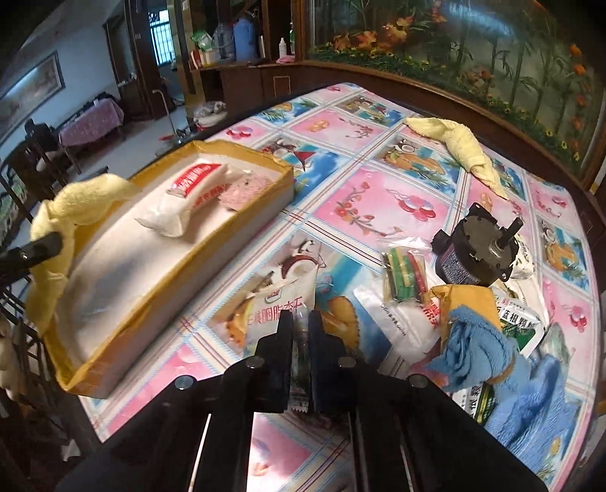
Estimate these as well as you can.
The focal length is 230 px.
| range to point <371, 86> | 95.8 cm. |
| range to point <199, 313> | 17.6 cm. |
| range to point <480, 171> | 27.3 cm. |
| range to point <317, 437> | 12.2 cm. |
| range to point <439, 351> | 14.6 cm. |
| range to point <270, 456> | 11.3 cm. |
